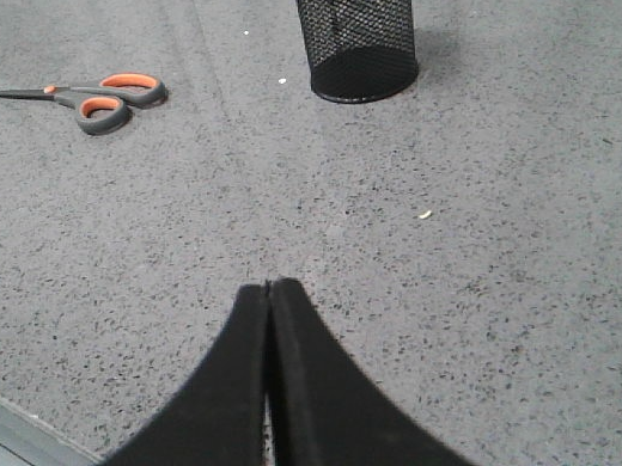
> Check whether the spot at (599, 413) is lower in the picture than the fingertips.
Yes.
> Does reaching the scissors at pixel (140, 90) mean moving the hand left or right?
Left.
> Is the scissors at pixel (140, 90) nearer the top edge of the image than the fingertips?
Yes.
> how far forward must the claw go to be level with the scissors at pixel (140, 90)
Approximately 15.9 inches.
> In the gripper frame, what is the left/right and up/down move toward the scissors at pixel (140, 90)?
4.3 inches left / 1.8 inches down.
